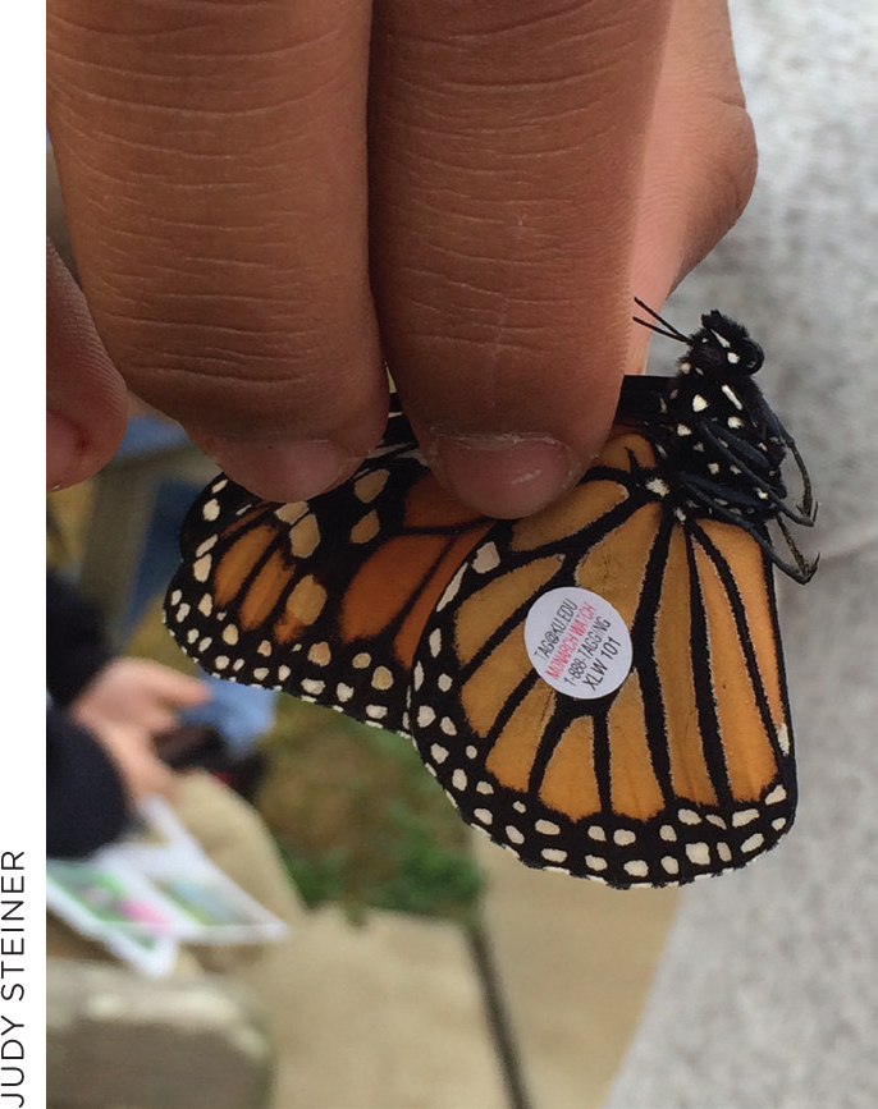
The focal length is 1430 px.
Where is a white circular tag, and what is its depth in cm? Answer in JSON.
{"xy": [577, 642], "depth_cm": 11.2}
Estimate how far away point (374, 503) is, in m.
0.121
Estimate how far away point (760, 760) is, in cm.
11.1
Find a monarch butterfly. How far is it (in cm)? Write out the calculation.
Position in the image: (544, 624)
Edges: (170, 589), (780, 650)
Apparent size = √((780 - 170)² + (650 - 589)²) = 613 px
True size ≈ 4.9 cm
Depth = focal length × true size / apparent size = 1430 × 4.9 / 613 = 11.4 cm
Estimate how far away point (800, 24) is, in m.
0.146
